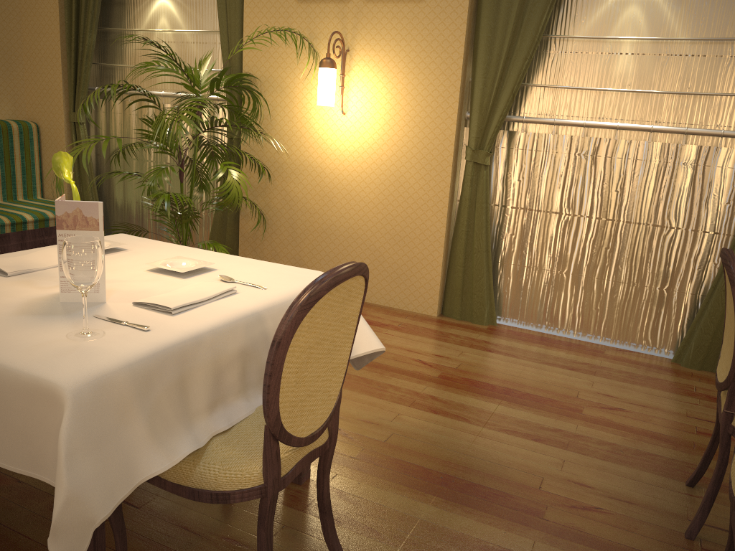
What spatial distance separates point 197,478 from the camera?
1520 mm

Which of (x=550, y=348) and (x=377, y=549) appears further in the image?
(x=550, y=348)

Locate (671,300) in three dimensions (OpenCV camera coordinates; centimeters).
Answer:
(182, 15, 381)

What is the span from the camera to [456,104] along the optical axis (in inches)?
156

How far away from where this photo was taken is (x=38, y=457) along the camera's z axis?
132 centimetres

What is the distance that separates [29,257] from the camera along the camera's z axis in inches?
80.5

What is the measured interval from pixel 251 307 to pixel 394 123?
105 inches

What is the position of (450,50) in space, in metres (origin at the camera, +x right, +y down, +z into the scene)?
(0.51, -1.38, 3.92)

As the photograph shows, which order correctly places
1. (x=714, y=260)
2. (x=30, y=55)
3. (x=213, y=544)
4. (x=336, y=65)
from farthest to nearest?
(x=30, y=55) > (x=336, y=65) > (x=714, y=260) > (x=213, y=544)

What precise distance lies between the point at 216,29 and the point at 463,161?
7.36 ft

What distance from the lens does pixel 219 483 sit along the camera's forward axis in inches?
59.4

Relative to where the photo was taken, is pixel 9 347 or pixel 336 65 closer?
pixel 9 347

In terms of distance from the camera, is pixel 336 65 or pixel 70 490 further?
pixel 336 65

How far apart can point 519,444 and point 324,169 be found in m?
2.49

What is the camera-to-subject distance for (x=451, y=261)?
4.24 m

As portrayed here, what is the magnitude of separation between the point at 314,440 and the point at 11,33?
5387 millimetres

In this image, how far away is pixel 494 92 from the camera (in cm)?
387

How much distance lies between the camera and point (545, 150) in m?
3.96

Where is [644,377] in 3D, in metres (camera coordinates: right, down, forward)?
(1.52, 0.56, 3.51)

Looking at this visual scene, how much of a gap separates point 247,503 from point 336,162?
108 inches

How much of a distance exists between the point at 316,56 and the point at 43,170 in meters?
3.10

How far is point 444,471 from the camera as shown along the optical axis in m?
2.43

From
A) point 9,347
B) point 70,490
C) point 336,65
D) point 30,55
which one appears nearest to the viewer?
point 70,490
